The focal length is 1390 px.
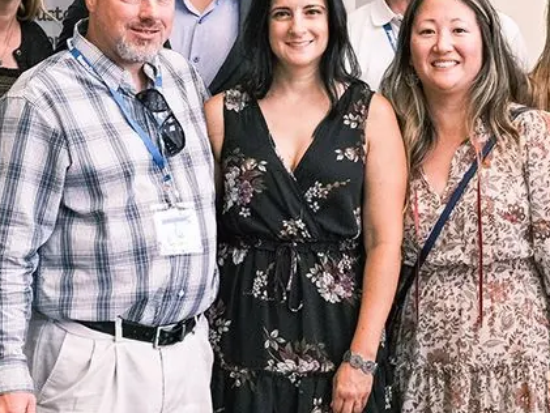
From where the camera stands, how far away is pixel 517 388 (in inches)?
122

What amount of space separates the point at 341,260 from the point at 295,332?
19cm

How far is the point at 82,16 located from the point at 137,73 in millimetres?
440

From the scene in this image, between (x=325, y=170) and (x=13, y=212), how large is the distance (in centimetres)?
68

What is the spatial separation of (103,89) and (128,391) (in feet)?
2.11

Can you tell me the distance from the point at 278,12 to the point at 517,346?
0.92 m

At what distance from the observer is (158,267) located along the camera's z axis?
9.64 feet

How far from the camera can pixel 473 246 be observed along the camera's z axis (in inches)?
121

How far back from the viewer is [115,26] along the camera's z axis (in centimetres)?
297

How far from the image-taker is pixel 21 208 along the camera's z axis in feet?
9.48

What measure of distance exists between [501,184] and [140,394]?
3.01ft

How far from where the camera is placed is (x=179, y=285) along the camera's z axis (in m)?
2.96

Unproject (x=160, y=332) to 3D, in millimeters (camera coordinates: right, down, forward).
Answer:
(-245, 270, 2989)

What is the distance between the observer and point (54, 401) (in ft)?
9.77

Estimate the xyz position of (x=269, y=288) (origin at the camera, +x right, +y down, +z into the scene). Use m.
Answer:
(-0.01, 0.18, 3.09)

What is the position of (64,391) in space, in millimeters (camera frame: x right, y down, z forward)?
(-443, 390, 2965)

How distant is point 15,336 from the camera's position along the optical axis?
2.91m

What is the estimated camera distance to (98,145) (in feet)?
9.56
